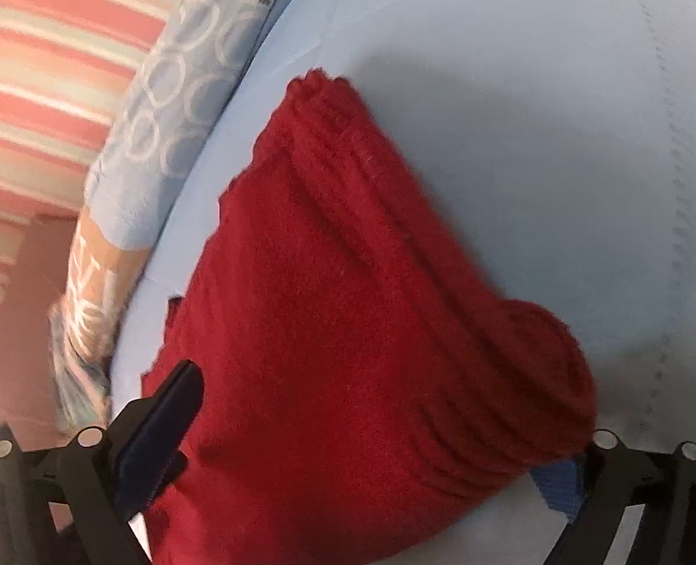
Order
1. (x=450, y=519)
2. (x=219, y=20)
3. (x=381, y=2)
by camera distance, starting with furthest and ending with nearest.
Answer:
(x=219, y=20)
(x=381, y=2)
(x=450, y=519)

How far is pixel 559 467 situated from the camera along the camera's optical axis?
7.5 cm

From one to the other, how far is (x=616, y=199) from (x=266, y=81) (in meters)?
0.368

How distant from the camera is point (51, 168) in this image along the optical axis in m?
1.215

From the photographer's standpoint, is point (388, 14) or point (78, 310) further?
point (78, 310)

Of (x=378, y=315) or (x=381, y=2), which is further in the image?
(x=381, y=2)

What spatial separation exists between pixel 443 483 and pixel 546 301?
0.066 metres

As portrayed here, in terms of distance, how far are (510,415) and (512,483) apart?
3.1 cm

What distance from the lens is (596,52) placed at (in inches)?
3.59

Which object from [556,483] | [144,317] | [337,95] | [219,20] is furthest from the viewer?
[144,317]

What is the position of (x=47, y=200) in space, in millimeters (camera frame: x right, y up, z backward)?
(-1520, 386, -1324)

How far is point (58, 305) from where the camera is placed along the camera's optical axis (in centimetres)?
106.6

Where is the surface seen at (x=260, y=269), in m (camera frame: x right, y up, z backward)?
(-0.043, 0.006, -0.173)

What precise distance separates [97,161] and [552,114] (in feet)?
2.492

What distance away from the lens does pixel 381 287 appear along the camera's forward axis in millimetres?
136

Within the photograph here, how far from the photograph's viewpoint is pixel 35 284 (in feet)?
3.775

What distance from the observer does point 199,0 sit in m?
0.364

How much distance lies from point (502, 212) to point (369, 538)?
0.433ft

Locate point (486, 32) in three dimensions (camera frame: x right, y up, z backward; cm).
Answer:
(6.8, 11.9, -13.4)

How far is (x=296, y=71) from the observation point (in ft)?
0.945

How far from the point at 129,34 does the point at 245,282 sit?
1453 millimetres

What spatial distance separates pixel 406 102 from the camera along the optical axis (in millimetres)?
170

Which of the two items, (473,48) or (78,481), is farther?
(473,48)
